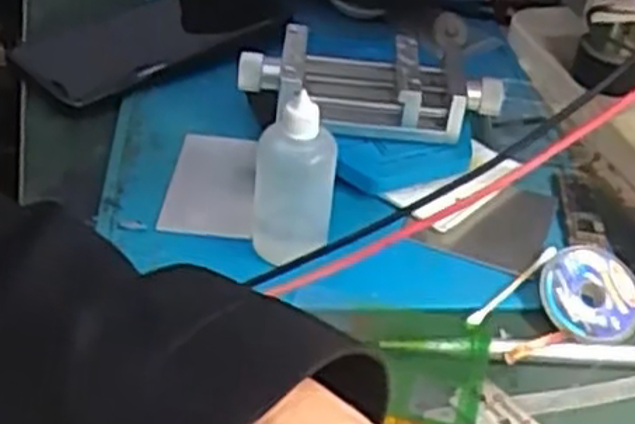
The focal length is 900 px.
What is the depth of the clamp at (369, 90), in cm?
49.3
